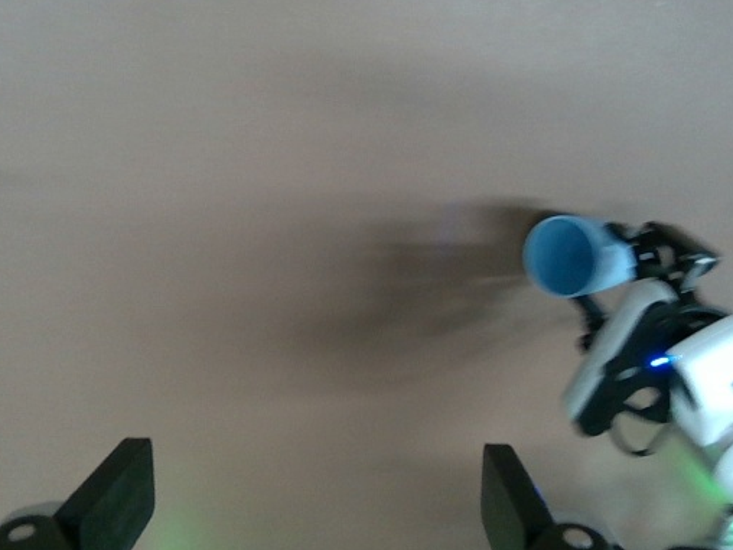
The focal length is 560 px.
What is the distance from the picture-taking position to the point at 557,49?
49.9 centimetres

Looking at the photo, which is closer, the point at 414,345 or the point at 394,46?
the point at 394,46

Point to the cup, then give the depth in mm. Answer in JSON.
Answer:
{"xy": [573, 256], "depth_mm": 502}

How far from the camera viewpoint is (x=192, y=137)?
44.4cm

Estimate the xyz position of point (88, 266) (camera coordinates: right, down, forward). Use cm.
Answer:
(-23.4, -0.7, 46.4)

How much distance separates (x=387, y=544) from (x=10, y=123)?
0.626 meters

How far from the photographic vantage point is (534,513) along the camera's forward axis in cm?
11.9

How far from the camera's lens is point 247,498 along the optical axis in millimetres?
621

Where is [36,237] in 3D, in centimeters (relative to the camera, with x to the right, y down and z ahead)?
(-26.7, -3.0, 44.3)

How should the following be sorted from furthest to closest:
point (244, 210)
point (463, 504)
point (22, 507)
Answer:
point (463, 504) > point (22, 507) > point (244, 210)

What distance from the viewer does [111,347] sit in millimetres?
501

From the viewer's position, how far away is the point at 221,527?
2.061 feet

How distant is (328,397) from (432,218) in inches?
8.57

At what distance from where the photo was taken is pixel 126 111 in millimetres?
422

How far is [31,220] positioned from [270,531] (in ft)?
1.425

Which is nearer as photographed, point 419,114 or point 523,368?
point 419,114

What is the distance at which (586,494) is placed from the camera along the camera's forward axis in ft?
2.591

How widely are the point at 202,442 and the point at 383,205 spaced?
0.304 m
